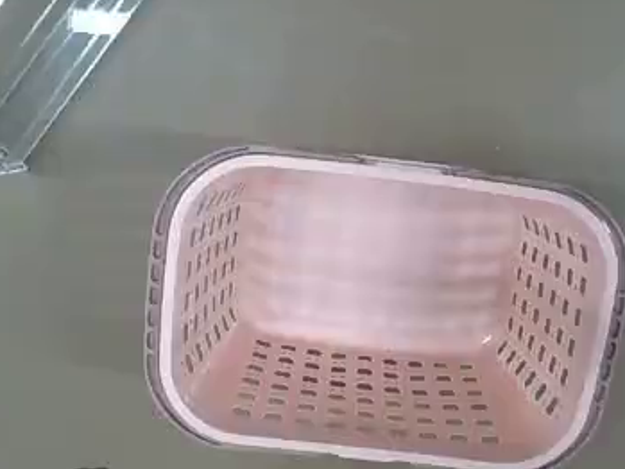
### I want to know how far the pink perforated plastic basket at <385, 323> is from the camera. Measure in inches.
24.0 inches

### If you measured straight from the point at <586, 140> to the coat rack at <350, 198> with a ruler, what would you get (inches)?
not in this picture

